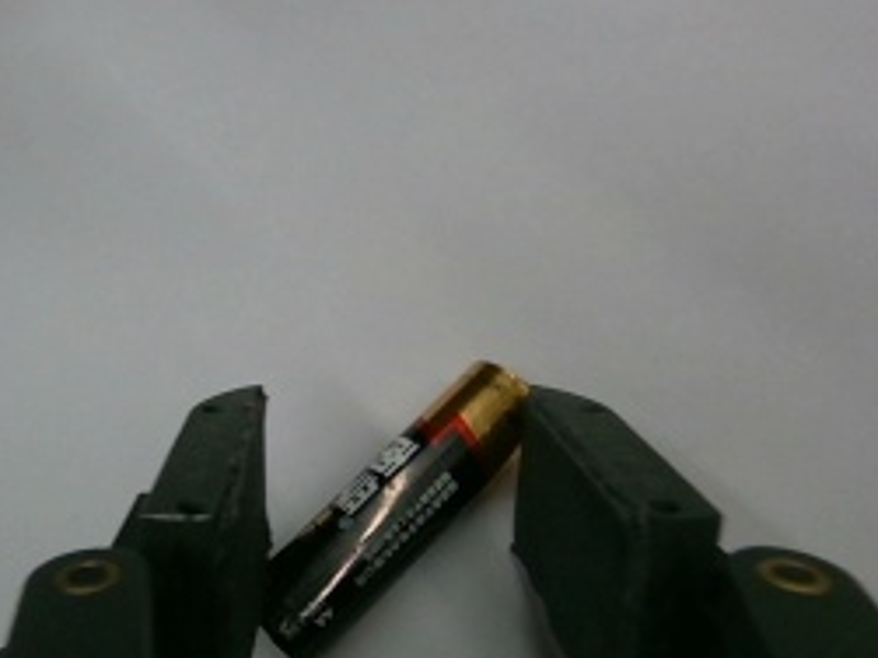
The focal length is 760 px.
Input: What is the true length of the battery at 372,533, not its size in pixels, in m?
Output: 0.05 m.
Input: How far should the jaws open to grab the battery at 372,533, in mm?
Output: 13 mm.
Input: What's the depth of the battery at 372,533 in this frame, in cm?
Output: 10 cm.
